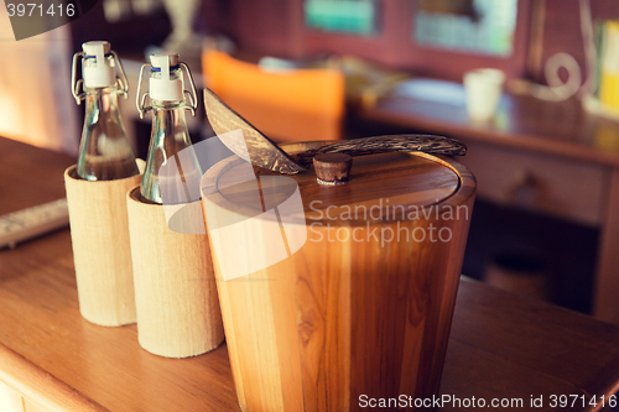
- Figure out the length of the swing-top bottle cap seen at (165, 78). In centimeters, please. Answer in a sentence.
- It's about 4.0 cm long.
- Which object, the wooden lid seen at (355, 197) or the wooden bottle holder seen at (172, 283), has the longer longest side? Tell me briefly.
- The wooden lid.
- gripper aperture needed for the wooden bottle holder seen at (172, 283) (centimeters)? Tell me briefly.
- About 7.2 cm.
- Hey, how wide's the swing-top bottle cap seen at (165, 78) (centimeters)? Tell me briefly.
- 2.9 cm wide.
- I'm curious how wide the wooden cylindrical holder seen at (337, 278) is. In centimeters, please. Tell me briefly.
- roughly 23.2 cm
